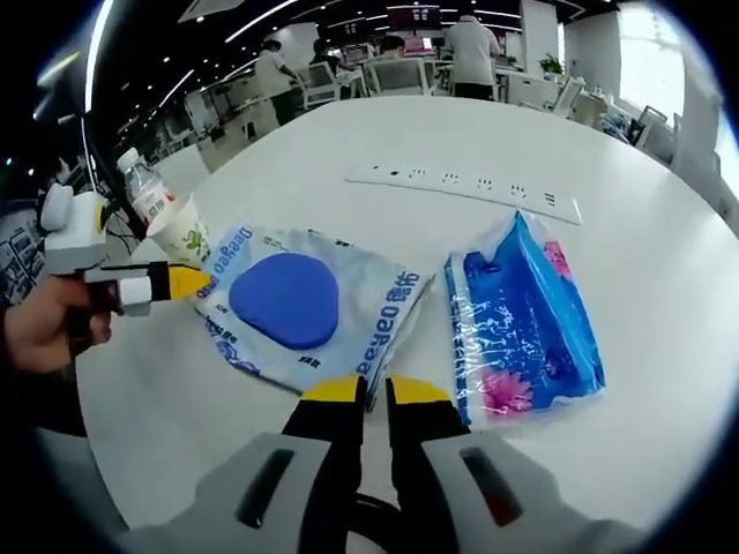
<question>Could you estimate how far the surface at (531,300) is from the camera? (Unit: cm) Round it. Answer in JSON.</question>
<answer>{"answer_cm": 12}</answer>
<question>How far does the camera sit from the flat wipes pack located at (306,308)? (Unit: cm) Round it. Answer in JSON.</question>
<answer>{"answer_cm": 17}</answer>
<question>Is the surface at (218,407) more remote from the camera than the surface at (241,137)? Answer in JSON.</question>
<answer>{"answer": false}</answer>
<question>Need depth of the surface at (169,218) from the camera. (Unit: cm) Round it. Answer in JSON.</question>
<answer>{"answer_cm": 21}</answer>
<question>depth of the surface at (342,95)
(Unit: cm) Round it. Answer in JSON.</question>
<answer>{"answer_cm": 219}</answer>
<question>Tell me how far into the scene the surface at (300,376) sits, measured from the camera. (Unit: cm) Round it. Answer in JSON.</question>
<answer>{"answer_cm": 14}</answer>
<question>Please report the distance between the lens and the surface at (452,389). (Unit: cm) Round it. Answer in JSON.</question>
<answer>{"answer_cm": 13}</answer>
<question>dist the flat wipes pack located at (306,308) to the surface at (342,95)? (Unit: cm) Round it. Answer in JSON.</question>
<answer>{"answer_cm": 287}</answer>
